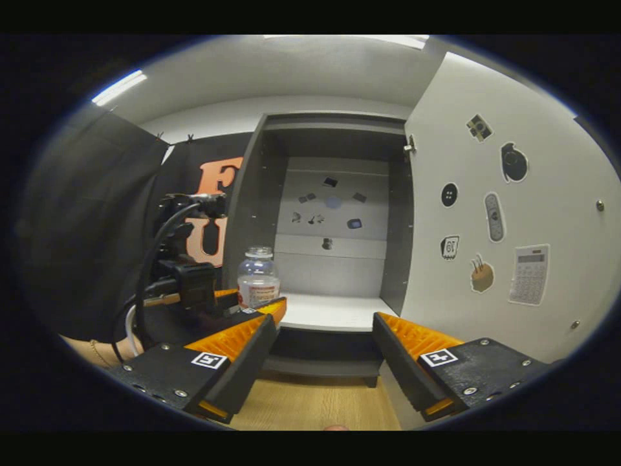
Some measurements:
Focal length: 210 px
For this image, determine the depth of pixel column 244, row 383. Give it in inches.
About 2.8 in

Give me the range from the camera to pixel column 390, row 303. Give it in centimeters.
About 54.1 cm

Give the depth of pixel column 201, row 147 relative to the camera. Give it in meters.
About 0.982 m

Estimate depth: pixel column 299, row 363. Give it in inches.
About 19.5 in

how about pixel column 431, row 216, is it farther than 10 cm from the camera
Yes

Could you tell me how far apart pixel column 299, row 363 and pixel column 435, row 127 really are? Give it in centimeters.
About 73.6 cm

